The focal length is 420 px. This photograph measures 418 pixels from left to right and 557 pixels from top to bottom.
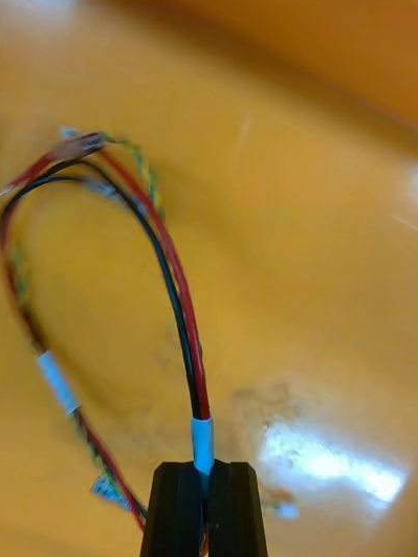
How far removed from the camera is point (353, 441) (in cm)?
16.8

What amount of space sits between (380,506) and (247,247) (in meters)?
0.133

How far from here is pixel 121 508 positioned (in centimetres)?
18.7

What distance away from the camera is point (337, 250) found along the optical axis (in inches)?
5.43

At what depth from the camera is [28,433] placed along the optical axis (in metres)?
0.173

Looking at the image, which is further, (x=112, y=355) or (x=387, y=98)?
(x=112, y=355)

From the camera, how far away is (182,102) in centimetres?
12.3

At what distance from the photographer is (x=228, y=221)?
5.34 inches

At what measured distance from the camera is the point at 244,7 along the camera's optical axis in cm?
11.3

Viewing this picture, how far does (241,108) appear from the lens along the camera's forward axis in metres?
0.123

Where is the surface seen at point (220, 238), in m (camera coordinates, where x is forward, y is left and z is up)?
(0.138, -0.004, 0.013)

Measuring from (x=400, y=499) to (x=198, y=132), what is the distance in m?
0.173

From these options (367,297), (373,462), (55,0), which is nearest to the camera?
(55,0)

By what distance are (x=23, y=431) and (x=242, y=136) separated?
147 millimetres

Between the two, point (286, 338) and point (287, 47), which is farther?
point (286, 338)

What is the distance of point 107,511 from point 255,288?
0.128 m

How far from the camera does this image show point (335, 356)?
0.502ft

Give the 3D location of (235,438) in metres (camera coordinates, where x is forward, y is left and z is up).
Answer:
(0.169, -0.011, -0.065)

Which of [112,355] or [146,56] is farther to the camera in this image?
[112,355]

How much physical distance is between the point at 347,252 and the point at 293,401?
0.062m

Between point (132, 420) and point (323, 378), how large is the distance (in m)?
0.077

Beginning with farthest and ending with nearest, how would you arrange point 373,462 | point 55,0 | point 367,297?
point 373,462
point 367,297
point 55,0

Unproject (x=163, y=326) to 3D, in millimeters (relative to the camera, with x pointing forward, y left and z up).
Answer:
(151, 16, -17)
